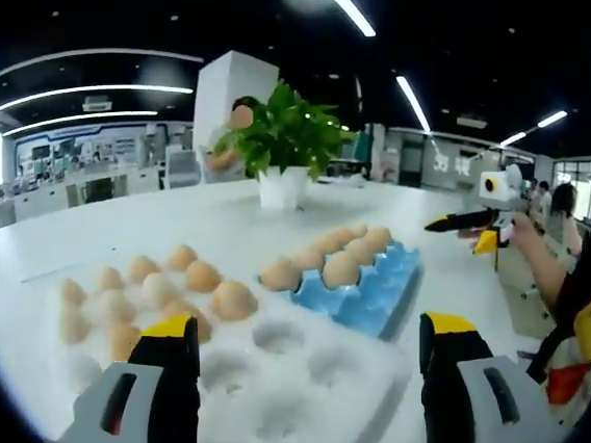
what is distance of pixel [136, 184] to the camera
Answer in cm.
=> 205.4 centimeters.
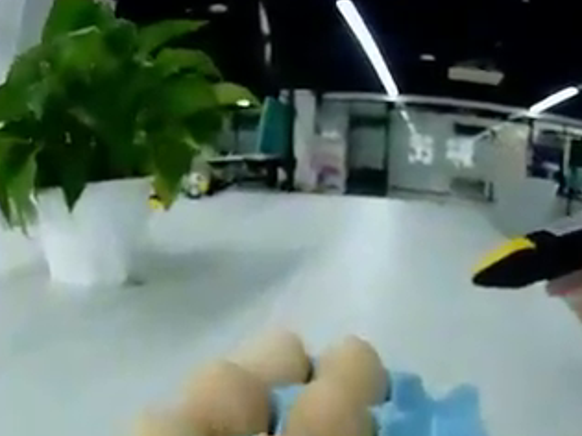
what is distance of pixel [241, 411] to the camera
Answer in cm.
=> 15.2 centimeters.
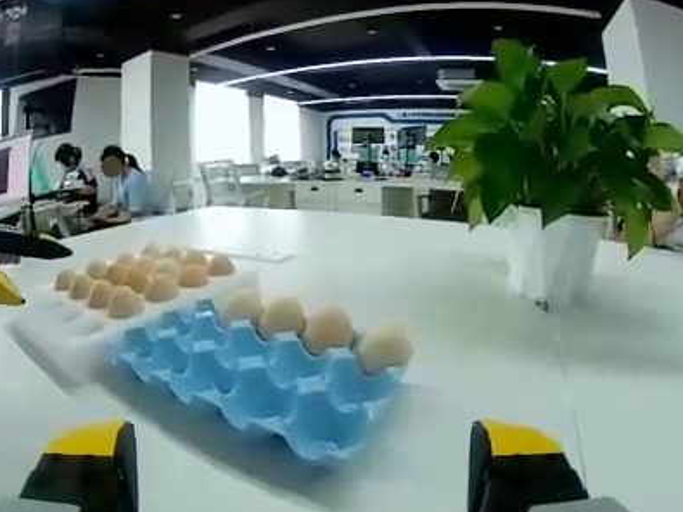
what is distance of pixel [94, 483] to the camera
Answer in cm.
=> 5.9 centimeters.
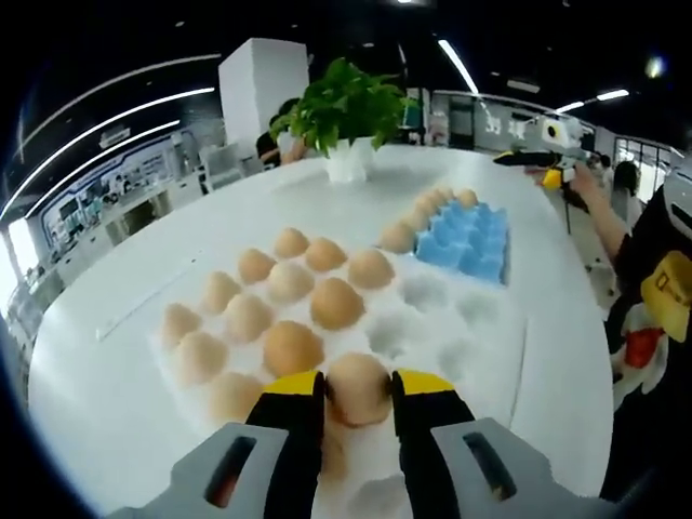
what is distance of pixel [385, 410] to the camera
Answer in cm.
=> 10.0 centimeters.
